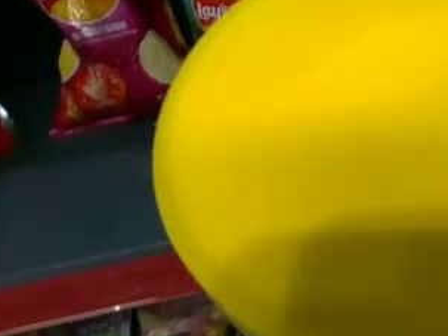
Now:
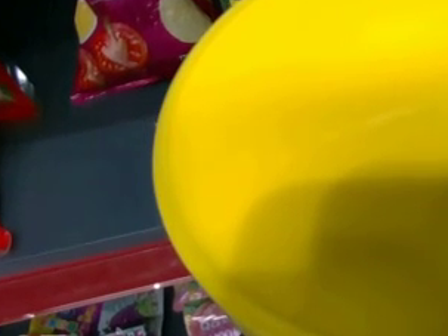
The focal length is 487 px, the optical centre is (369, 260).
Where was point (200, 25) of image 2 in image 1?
[176, 66]
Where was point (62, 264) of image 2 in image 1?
[33, 282]
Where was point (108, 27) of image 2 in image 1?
[90, 67]
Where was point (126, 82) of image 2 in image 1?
[104, 118]
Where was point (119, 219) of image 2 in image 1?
[91, 241]
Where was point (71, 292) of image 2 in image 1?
[40, 311]
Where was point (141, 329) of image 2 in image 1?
out of view
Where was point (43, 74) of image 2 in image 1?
[23, 111]
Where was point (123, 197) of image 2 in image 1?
[96, 221]
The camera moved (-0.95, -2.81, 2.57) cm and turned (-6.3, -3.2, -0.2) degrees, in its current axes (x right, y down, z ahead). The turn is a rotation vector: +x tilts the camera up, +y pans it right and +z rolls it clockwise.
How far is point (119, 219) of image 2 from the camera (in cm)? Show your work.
Match in image 1: (91, 241)
Lens distortion: small
Without the rotation = (91, 241) rotated by (6.3, 3.2, 0.2) degrees = (124, 187)
Shift in y = 187 - 219 = -32 px
Pixels from centre = 187 - 260 = -73 px
Depth = (focal length × move down - pixels from centre × move ahead) / shift = (487 × (-2.81) - (-73) × 2.57) / (-32) = (-1368.47 - (-187.61)) / (-32) = -1180.86 / (-32) = 36.9 cm
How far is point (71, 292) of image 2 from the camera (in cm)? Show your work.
Match in image 1: (40, 311)
Lens distortion: small
Without the rotation = (40, 311) rotated by (6.3, 3.2, 0.2) degrees = (80, 255)
Shift in y = 255 - 292 = -37 px
Pixels from centre = 255 - 260 = -5 px
Depth = (focal length × move down - pixels from centre × move ahead) / shift = (487 × (-2.81) - (-5) × 2.57) / (-37) = (-1368.47 - (-12.85)) / (-37) = -1355.62 / (-37) = 36.6 cm
